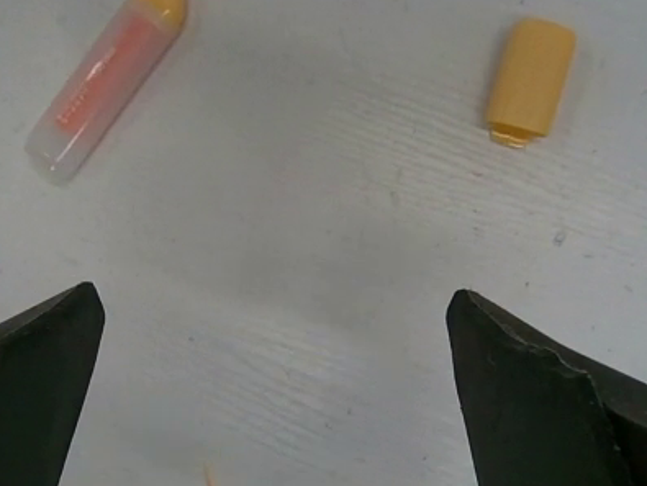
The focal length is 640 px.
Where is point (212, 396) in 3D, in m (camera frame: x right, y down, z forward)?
(-0.046, 0.063, 0.264)

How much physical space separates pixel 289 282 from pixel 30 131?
12.7cm

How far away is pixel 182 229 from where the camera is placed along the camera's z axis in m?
0.26

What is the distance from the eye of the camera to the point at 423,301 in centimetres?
25.5

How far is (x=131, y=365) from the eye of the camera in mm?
267

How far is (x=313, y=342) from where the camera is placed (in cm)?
25.9

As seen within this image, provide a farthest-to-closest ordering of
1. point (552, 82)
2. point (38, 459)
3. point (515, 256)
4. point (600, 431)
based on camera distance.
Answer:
point (515, 256), point (552, 82), point (38, 459), point (600, 431)

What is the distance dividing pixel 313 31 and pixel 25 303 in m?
0.17

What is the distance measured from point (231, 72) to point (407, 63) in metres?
0.07

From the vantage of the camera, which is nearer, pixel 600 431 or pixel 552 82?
pixel 600 431

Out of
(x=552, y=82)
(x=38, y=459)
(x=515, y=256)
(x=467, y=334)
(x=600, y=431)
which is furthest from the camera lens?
(x=515, y=256)

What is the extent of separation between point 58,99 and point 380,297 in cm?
15.1

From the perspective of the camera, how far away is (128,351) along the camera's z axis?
10.48 inches

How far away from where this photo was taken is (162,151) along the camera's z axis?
26.1 cm

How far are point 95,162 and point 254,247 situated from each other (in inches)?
2.99

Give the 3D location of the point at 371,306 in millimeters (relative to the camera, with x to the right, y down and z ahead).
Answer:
(19, 25, 257)

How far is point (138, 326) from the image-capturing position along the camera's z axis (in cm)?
26.5

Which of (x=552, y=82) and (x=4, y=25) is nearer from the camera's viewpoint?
(x=552, y=82)

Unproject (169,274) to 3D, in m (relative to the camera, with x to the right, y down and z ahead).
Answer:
(-0.064, 0.013, 0.263)

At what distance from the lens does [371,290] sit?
0.26 m

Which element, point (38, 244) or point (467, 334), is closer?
point (467, 334)

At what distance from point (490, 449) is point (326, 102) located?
16.6 centimetres

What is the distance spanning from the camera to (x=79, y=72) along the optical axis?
0.25m
